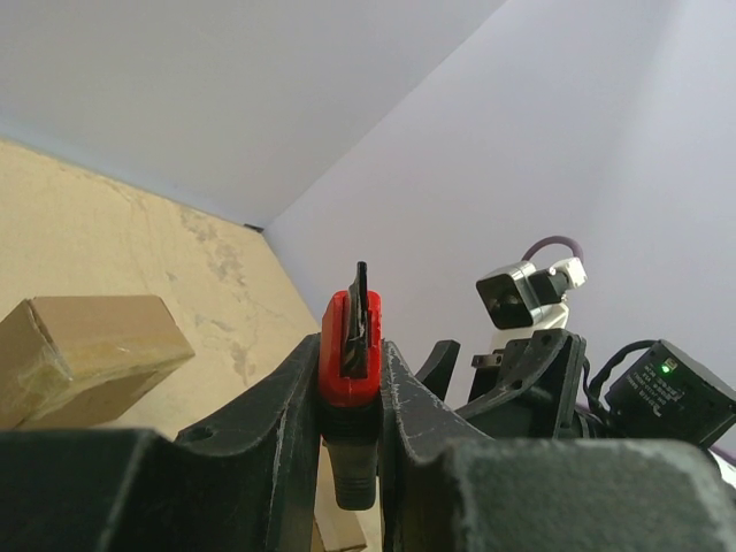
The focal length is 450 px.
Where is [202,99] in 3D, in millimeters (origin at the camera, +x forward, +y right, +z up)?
(660, -256, 267)

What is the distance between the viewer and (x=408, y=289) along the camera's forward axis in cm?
86.8

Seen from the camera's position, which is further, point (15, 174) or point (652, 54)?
point (652, 54)

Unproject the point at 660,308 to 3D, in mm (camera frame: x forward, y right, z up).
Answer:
(708, 455, -47)

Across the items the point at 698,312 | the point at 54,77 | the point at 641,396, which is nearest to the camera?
the point at 641,396

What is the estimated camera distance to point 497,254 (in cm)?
81.6

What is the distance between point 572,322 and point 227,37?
0.685 m

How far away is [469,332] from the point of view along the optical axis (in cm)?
81.3

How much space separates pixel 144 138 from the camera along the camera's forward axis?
65.4 cm

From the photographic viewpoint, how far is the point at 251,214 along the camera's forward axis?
0.944 meters

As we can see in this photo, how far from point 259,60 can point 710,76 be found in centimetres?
72.8

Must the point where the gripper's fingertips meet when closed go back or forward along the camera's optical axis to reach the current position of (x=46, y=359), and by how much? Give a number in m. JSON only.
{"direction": "forward", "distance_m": 0.119}

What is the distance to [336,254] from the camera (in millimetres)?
939

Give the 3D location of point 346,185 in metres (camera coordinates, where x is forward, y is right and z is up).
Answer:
(0.957, -0.061, 0.200)

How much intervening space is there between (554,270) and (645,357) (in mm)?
76

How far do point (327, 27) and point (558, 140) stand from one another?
1.459 ft

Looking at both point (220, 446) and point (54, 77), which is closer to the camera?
point (220, 446)

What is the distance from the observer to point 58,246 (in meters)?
0.469

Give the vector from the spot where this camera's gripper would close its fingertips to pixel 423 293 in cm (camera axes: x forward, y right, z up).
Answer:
(70.8, 10.0, -0.3)

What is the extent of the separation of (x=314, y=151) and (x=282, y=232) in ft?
0.657

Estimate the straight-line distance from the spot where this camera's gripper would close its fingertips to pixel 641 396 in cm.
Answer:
21.9

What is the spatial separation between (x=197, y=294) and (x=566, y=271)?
1.619 feet

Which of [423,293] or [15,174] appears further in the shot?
[423,293]

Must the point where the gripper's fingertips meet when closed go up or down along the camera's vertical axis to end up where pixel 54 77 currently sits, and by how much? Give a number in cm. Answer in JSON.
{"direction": "up", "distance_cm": 26.2}

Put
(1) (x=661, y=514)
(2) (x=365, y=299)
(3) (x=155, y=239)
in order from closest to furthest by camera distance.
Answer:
(1) (x=661, y=514)
(2) (x=365, y=299)
(3) (x=155, y=239)

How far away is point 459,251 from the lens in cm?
84.3

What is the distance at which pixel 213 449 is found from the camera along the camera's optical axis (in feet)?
0.217
